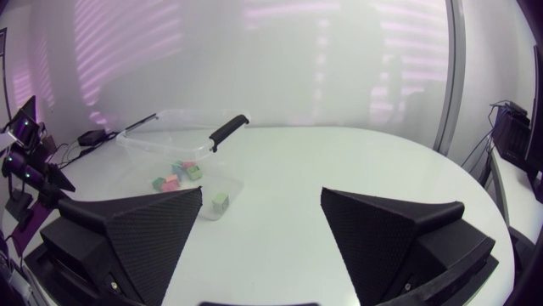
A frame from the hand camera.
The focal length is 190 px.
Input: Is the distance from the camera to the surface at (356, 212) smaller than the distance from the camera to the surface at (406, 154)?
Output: yes
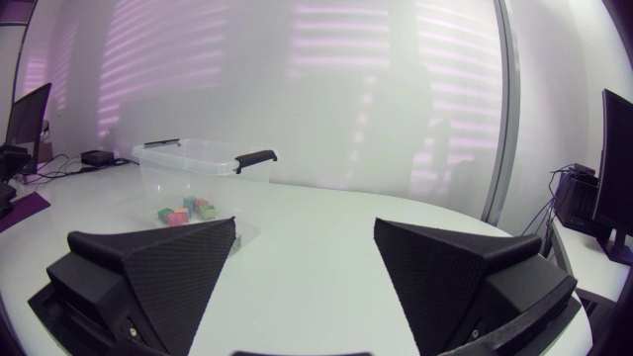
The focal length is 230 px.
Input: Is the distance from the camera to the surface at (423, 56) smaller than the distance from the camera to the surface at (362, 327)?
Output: no
